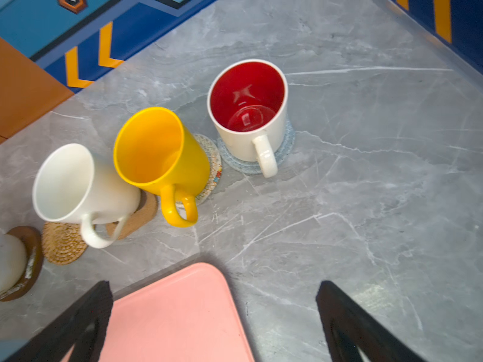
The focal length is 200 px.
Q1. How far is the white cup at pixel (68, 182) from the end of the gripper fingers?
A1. Roughly 25 cm

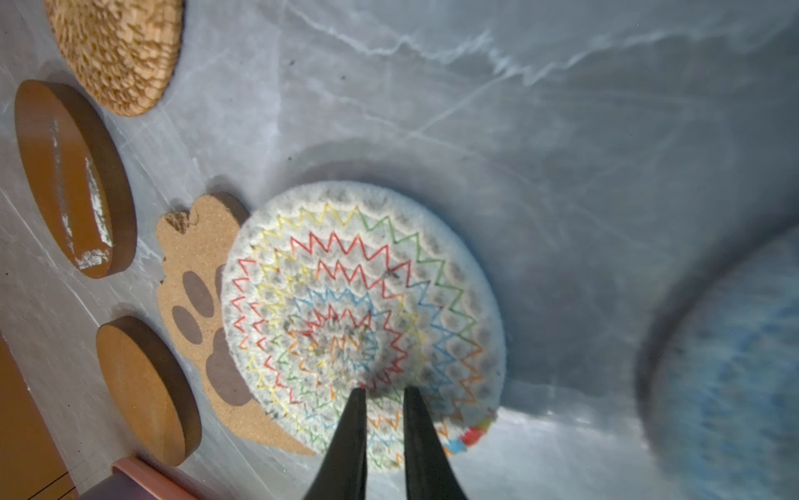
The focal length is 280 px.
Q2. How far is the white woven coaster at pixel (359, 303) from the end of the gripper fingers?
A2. Roughly 3 cm

